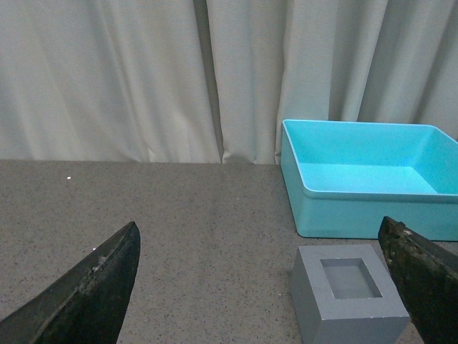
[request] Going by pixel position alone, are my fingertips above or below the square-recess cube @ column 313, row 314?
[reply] above
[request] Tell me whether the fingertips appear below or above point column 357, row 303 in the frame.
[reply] above
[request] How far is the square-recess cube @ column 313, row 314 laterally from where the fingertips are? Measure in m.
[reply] 0.076 meters to the right
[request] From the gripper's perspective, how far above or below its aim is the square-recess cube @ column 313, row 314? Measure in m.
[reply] 0.201 meters down
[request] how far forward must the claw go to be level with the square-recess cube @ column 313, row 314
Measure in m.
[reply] 0.101 meters
